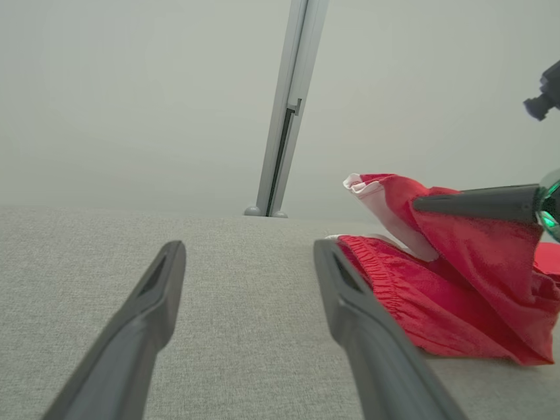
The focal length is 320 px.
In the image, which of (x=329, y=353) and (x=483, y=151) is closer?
(x=329, y=353)

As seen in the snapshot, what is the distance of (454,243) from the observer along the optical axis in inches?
10.09

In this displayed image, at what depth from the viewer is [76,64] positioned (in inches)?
23.52

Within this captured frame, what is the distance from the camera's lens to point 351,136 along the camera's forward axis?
2.552 feet

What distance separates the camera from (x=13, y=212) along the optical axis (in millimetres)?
367

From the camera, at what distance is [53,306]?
0.783 feet

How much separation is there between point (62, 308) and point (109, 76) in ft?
1.76

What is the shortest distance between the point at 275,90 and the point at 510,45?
0.54m

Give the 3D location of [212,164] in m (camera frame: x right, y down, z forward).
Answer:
(-0.155, -0.105, 0.748)

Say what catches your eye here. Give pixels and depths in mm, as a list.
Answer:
- garment [448,292]: 275 mm

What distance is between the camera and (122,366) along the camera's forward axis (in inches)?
2.36

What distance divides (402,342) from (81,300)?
26.6cm

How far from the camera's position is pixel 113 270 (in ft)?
0.96

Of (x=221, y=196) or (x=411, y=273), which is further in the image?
(x=221, y=196)

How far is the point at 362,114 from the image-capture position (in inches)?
29.84

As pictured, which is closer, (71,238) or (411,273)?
(411,273)

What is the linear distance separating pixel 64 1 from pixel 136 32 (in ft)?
0.42

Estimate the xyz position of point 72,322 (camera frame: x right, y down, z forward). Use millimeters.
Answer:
(-156, 85, 229)
